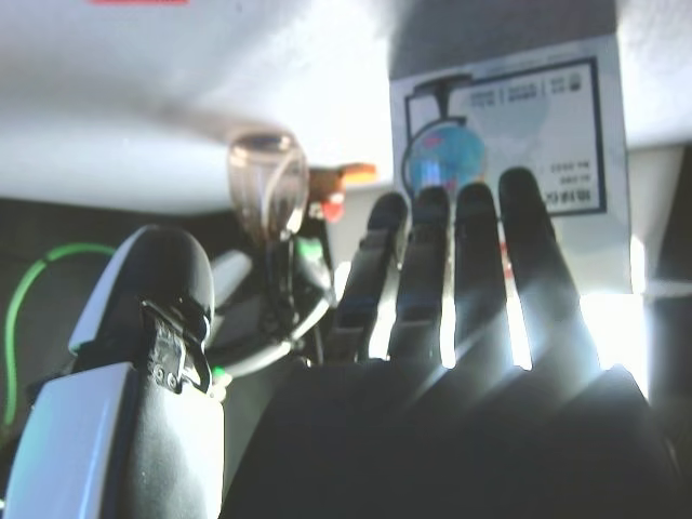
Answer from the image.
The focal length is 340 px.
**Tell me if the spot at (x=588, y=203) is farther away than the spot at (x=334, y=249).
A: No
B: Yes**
A

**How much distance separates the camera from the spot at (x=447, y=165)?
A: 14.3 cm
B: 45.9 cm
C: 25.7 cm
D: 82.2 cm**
C

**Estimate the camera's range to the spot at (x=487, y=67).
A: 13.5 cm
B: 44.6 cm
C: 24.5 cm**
C

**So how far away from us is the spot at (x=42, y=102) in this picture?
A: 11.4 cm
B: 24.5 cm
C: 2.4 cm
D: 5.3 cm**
B

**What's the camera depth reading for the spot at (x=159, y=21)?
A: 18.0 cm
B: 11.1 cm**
A

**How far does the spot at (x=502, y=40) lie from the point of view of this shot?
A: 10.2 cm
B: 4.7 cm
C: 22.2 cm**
C

